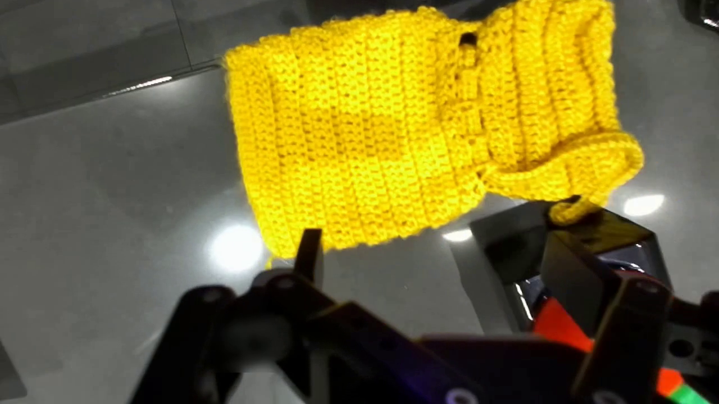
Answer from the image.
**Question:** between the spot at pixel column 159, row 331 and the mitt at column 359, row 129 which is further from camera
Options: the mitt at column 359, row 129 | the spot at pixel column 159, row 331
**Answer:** the spot at pixel column 159, row 331

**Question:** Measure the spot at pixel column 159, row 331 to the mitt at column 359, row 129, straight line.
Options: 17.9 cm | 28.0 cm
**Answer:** 28.0 cm

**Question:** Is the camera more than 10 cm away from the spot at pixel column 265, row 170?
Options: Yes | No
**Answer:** Yes

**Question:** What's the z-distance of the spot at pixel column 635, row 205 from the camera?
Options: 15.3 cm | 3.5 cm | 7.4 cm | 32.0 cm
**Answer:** 32.0 cm

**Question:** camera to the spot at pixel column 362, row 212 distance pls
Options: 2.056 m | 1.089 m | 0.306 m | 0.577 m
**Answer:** 0.306 m

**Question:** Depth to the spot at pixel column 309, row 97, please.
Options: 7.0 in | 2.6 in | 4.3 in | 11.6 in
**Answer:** 11.6 in

